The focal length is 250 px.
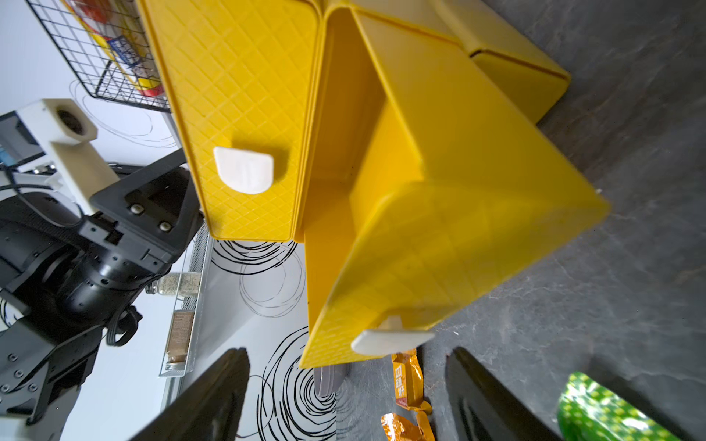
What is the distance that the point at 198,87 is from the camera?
12.7 centimetres

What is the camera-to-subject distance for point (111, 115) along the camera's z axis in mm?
580

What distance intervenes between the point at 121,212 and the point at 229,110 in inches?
4.83

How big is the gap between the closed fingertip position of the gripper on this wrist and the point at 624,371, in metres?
0.136

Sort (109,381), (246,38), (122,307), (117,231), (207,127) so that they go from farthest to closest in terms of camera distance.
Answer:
(109,381) → (122,307) → (117,231) → (207,127) → (246,38)

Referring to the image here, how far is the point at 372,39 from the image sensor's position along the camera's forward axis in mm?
89

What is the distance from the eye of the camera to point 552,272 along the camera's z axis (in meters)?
0.152

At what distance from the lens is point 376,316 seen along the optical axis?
104 mm

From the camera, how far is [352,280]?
0.074m

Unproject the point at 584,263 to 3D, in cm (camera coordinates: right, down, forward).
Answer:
(13.2, 2.3, 13.6)

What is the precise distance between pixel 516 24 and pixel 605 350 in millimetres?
211

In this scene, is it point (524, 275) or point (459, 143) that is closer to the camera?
point (459, 143)

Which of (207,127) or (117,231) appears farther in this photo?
(117,231)

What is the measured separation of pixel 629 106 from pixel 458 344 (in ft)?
0.627

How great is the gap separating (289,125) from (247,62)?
0.120 feet

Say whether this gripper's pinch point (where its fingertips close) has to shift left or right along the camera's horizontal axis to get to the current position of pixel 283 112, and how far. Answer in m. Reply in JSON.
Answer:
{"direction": "left", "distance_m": 0.036}

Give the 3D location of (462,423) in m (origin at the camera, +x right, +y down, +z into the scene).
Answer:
(0.039, 0.064, 0.083)

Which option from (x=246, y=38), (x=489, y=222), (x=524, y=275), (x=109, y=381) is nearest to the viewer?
(x=489, y=222)

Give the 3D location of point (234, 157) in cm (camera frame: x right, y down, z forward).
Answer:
(-6.9, -3.6, 15.2)

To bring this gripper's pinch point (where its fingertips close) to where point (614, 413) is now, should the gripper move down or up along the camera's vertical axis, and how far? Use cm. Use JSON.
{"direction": "down", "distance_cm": 3.3}

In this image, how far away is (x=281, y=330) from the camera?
2.308 feet

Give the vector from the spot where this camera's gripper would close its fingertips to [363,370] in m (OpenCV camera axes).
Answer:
(0.032, 0.202, 0.348)

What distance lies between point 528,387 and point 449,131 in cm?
18.2

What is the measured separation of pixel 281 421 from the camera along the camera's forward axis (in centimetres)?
63.0

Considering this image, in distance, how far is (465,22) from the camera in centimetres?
13.8

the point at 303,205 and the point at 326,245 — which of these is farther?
the point at 326,245

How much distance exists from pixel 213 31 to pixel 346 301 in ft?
0.402
